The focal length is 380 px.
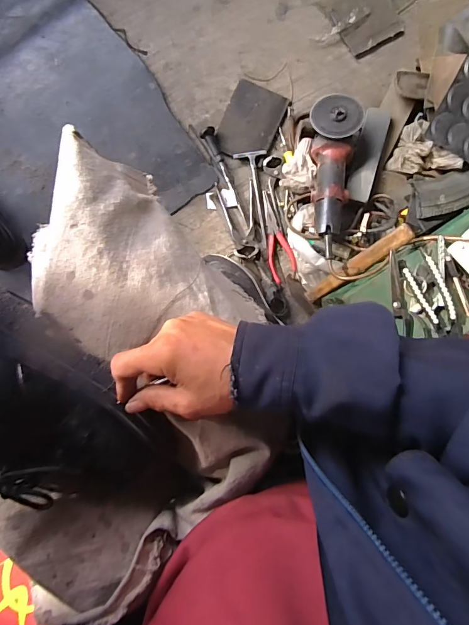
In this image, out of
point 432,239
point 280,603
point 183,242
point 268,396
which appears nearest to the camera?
point 280,603

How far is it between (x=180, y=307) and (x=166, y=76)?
23.04 inches

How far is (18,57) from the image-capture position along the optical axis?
2.309 feet

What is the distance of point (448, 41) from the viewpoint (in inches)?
27.01

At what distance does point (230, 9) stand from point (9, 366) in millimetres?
767

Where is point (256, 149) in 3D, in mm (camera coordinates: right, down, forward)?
(43, -316, 732)

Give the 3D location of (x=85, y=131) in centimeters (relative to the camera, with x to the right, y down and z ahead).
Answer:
(-28.7, -34.9, 72.7)

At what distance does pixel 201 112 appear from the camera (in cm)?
73.5

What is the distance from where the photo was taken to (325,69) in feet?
2.437

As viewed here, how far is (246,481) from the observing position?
14.15 inches

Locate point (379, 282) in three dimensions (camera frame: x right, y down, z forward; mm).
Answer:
(241, -50, 625)

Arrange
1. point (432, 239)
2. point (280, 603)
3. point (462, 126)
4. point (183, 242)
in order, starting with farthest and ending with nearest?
point (462, 126)
point (432, 239)
point (183, 242)
point (280, 603)

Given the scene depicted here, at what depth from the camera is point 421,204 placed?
2.191 ft

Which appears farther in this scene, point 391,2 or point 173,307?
point 391,2

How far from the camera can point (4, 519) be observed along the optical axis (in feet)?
1.093

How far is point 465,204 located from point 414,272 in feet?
0.670

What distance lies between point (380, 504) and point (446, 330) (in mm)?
419

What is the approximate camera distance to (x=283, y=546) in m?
0.255

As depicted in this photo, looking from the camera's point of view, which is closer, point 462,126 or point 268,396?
point 268,396

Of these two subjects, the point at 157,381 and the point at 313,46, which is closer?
the point at 157,381

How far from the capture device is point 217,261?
0.728 meters

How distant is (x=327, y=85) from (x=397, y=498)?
2.502 ft

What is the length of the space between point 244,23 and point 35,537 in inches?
34.22
